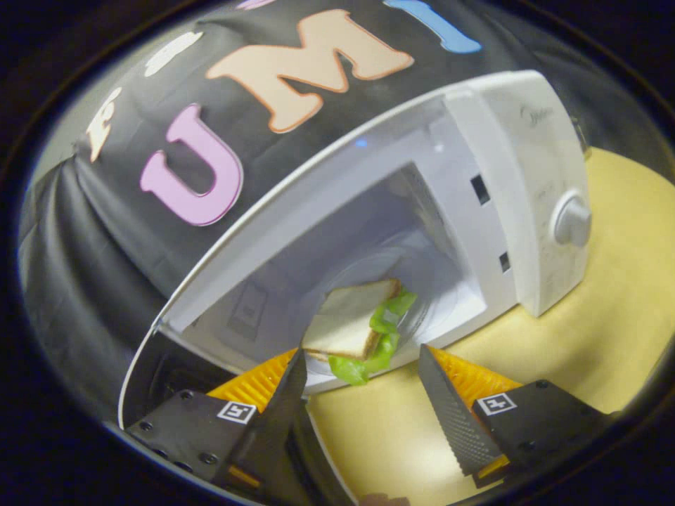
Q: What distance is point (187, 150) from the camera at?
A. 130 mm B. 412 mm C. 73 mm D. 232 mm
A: B
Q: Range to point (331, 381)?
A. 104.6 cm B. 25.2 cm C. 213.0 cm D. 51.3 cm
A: B
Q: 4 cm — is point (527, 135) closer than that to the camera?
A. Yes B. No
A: B
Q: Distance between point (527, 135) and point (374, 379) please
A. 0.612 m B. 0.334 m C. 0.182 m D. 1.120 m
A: B
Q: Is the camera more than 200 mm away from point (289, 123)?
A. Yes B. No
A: A
